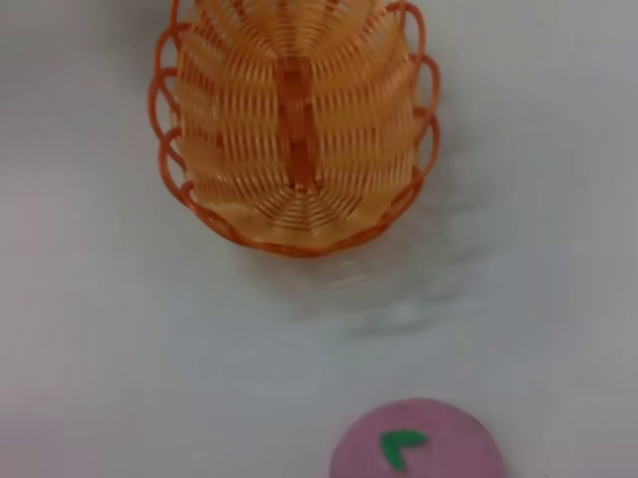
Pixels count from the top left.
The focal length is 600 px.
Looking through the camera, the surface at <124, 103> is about 31 cm away.
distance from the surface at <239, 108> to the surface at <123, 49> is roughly 8 cm
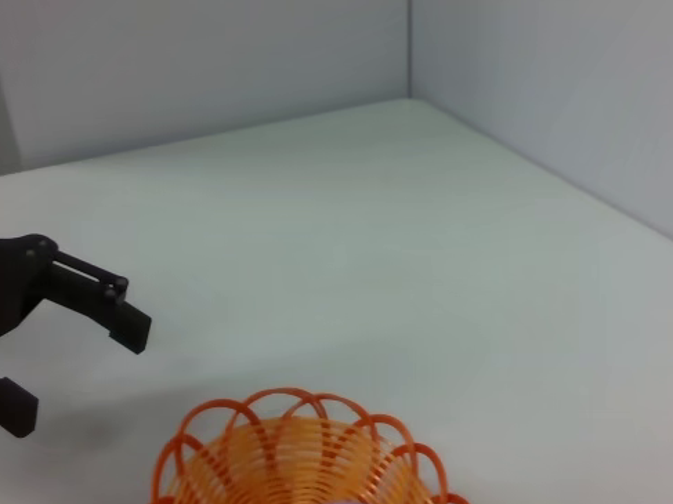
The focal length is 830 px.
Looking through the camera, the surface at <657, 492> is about 38 cm away.
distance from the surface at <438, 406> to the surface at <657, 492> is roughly 11 cm
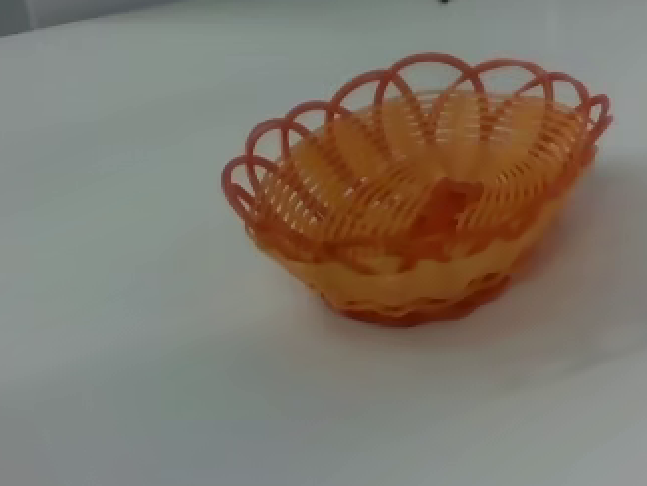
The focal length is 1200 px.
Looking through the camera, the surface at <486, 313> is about 41 cm away.
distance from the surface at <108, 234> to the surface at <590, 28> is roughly 32 cm
